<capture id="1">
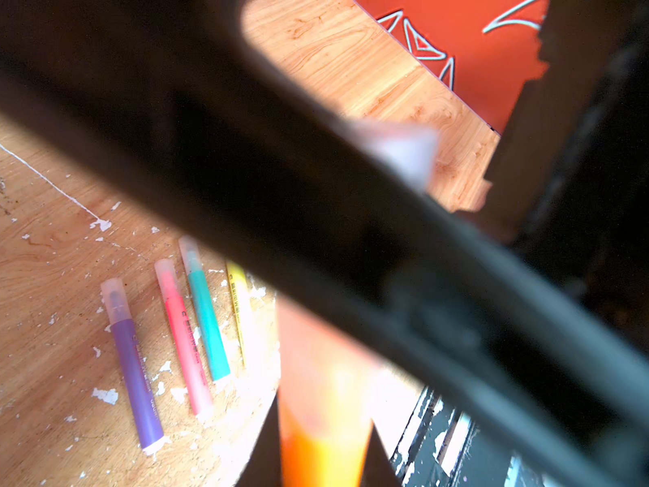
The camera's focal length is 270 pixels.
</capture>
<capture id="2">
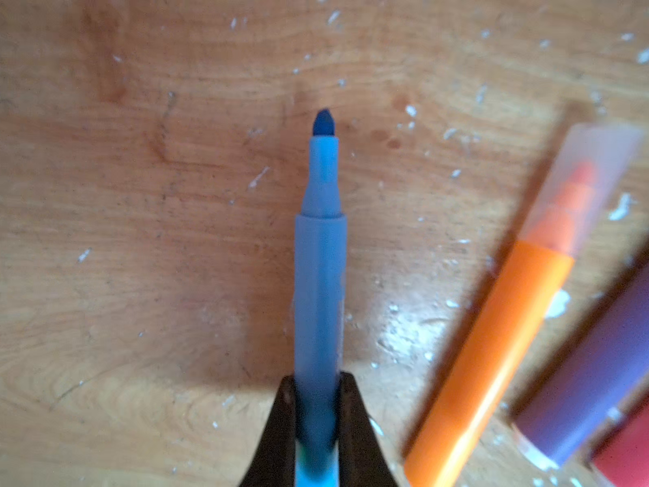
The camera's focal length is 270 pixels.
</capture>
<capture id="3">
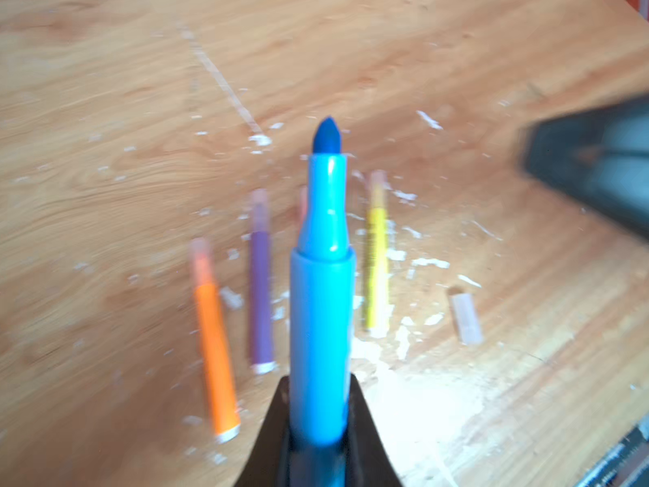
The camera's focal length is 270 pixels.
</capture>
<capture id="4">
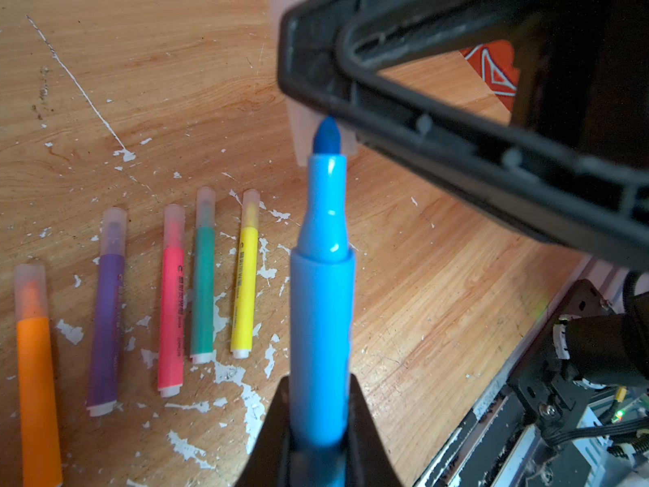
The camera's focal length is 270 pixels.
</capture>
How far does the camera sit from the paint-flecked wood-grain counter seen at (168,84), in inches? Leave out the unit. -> 10.7
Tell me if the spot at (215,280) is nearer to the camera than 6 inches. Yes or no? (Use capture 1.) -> No
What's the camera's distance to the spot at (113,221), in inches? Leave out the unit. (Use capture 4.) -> 8.1
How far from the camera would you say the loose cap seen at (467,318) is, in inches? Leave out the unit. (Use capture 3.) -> 9.2
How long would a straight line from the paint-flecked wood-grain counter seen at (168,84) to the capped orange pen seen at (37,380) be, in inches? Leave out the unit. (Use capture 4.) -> 10.2
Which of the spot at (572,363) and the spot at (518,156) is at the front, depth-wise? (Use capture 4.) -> spot at (518,156)
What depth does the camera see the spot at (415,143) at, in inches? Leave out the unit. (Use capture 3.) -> 10.9
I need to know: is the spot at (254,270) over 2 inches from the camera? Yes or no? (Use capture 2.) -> Yes
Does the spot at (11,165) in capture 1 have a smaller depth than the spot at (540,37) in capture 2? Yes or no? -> No
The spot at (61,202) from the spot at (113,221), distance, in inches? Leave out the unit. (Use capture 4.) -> 1.8
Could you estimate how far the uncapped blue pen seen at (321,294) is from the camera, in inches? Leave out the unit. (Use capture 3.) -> 2.2
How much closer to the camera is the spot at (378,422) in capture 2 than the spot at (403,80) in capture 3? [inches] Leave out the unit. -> 7.4
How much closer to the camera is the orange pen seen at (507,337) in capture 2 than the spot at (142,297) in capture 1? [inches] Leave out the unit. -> 6.0
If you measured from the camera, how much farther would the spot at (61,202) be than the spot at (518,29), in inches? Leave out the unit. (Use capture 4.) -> 5.3
